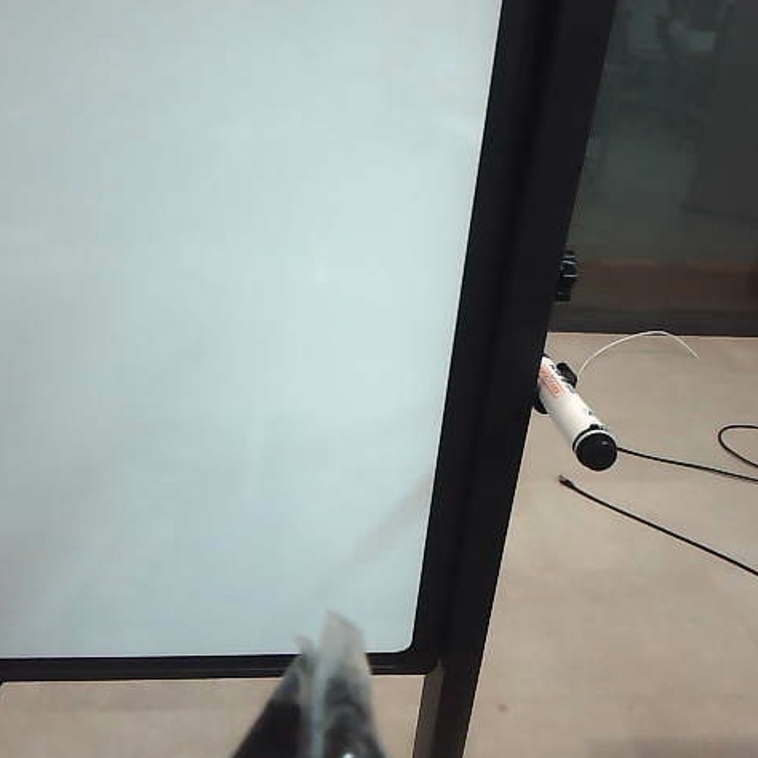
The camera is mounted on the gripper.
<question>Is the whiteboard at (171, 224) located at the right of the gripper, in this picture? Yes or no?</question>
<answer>No.</answer>
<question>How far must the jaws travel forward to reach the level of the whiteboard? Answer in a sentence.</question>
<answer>The along-axis distance from the fingertips to the whiteboard works out to 8.2 inches.</answer>
